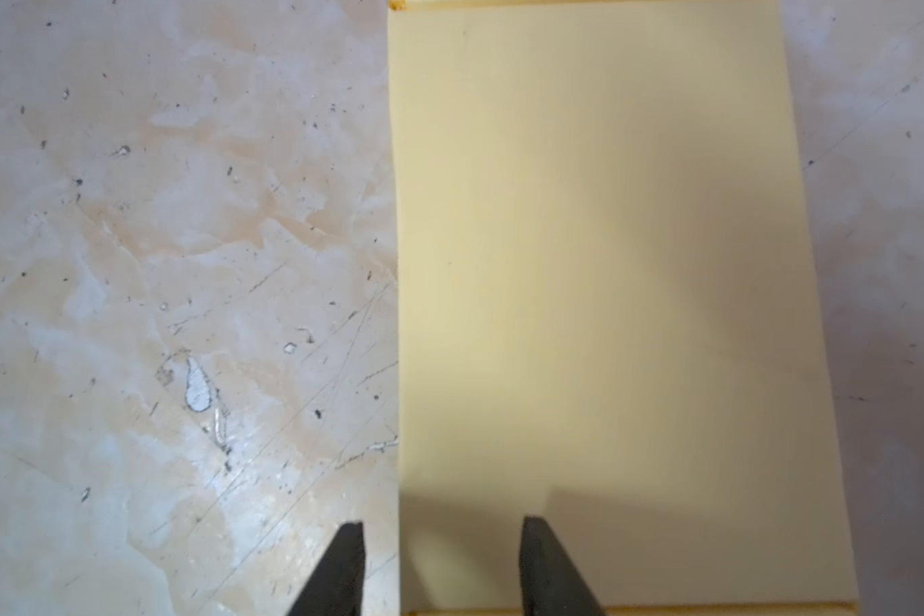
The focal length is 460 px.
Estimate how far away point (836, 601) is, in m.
0.101
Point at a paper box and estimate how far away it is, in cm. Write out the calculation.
Location: (608, 290)
Edges: (399, 355), (822, 330)
Apparent size = sqrt((822 - 399)^2 + (355 - 330)^2) = 424 px
Physical size: about 10.1 cm
Distance = focal length * physical size / apparent size = 460 * 10.1 / 424 = 11.0 cm
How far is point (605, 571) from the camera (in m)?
0.102
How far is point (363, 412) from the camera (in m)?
0.148
